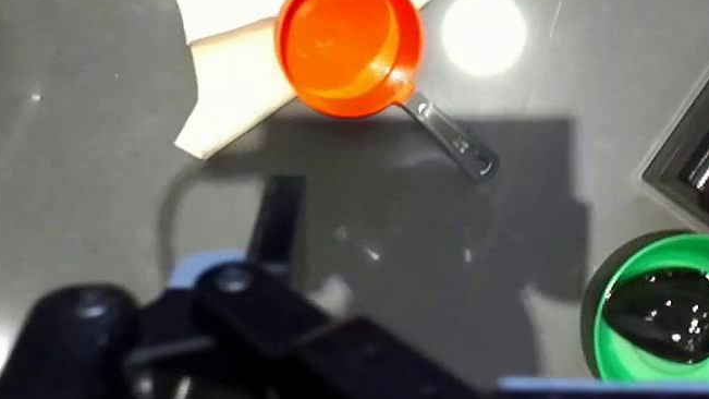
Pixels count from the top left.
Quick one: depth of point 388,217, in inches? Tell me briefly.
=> The z-distance from the camera to point 388,217 is 21.0 inches.
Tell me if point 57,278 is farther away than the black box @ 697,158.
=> Yes.
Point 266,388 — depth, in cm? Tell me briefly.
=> In this image, the depth of point 266,388 is roughly 10.3 centimetres.
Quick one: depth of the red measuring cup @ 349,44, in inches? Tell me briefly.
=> The distance between the lens and the red measuring cup @ 349,44 is 20.1 inches.
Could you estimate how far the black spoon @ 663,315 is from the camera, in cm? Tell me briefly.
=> In this image, the depth of the black spoon @ 663,315 is roughly 49.6 centimetres.
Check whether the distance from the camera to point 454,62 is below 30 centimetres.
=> No.
